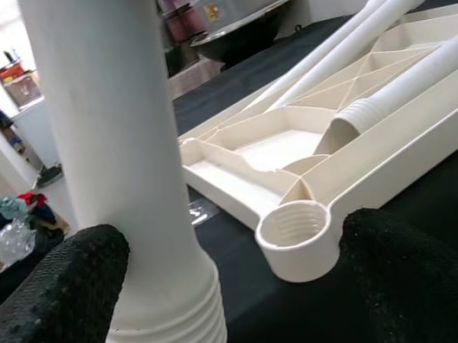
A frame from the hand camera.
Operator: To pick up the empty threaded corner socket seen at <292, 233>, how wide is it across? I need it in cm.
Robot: ~4.7 centimeters
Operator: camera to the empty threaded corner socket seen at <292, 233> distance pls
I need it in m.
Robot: ~0.244 meters
